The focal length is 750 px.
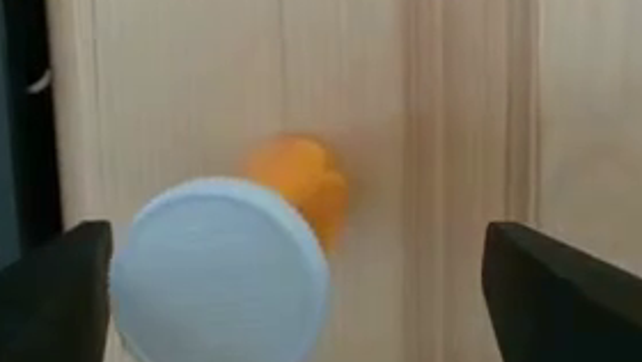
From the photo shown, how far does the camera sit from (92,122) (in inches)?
5.59

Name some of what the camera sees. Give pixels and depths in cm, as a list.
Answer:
- white cap (225,285): 9.2 cm

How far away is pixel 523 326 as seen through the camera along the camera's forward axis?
0.101 metres

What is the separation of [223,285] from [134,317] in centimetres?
1.2

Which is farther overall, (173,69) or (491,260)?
(173,69)

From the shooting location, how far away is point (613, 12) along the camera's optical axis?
0.408ft

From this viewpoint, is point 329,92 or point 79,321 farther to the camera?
point 329,92

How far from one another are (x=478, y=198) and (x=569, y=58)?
0.092 ft

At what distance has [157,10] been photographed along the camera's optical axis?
5.36 inches

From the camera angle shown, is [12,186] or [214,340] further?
[12,186]

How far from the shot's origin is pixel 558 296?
0.092 m

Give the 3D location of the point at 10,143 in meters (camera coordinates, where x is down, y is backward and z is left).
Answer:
(-0.007, -0.140, 0.062)

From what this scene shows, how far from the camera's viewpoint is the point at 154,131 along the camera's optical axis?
0.140 metres

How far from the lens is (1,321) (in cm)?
6.7

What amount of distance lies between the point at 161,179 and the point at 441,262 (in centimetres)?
5.4

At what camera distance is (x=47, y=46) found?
0.142 metres

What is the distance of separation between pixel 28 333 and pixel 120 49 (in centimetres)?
8.3

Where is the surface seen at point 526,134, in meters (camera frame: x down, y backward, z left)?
(-0.008, -0.130, -0.034)
